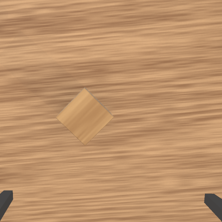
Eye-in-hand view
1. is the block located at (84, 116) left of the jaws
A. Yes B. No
A
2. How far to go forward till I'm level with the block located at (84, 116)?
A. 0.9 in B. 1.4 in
B
